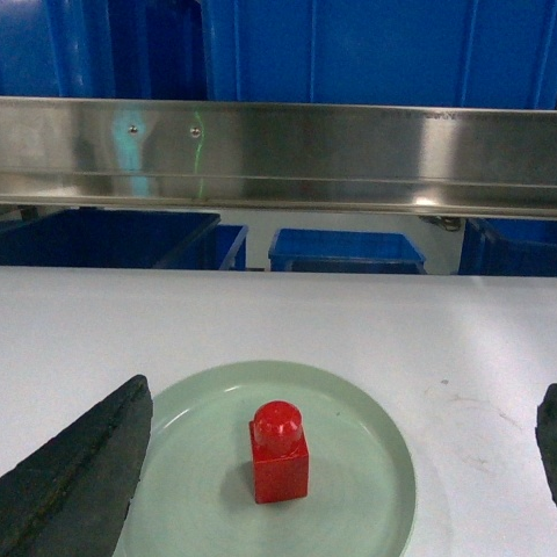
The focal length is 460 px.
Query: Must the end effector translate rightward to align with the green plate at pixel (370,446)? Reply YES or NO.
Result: YES
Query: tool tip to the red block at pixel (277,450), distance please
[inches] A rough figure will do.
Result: approx. 6 in
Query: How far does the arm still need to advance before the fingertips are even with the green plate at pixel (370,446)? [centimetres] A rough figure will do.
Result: approx. 13 cm
